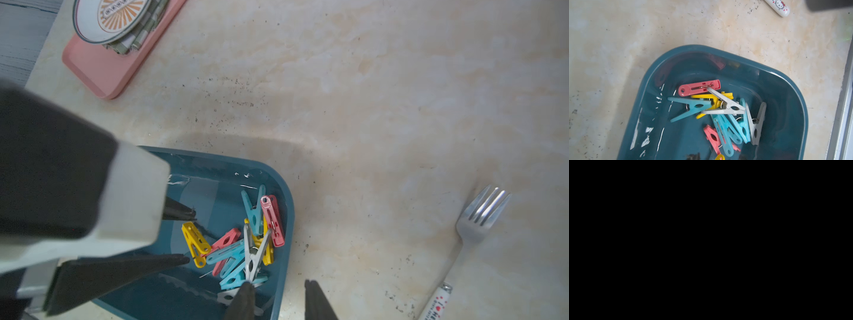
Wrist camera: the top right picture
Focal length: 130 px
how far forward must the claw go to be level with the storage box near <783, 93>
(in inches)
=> 2.3 inches
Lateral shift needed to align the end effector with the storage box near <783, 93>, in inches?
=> 3.0 inches to the right
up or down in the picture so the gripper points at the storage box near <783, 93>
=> Up
